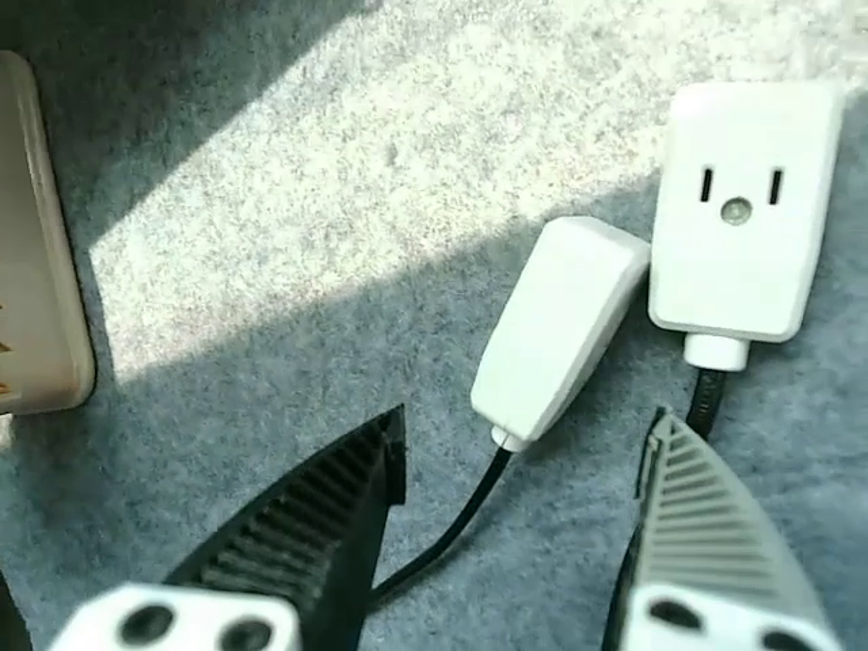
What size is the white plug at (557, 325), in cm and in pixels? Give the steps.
Physical span ≈ 5.9 cm
Endpoints: (498, 444), (607, 225)
Span in pixels = √((607 − 498)² + (444 − 225)²) = 245 px
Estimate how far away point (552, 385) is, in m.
0.138
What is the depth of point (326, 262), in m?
0.187
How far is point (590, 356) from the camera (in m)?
0.136
